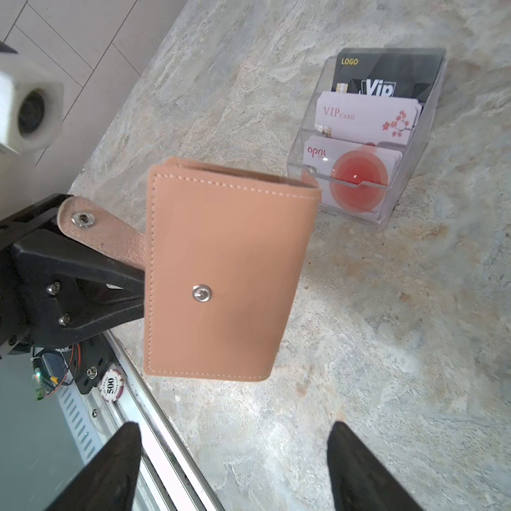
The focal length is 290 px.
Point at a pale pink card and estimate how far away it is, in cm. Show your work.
Position in the image: (366, 117)
Opposite edges: (315, 114), (416, 123)
Apparent size = sqrt((416 - 315)**2 + (123 - 114)**2) = 101 px
True size ~ 8.9 cm
Depth = focal length * true size / apparent size = 290 * 8.9 / 101 = 25.6 cm
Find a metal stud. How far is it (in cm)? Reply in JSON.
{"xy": [200, 293], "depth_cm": 13.7}
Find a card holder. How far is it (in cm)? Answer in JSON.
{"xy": [224, 274], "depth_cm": 13.4}
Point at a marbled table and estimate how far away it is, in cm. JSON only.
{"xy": [497, 310], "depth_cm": 22.8}
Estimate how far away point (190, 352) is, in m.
0.15
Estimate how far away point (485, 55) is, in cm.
27.9
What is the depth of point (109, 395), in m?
0.39
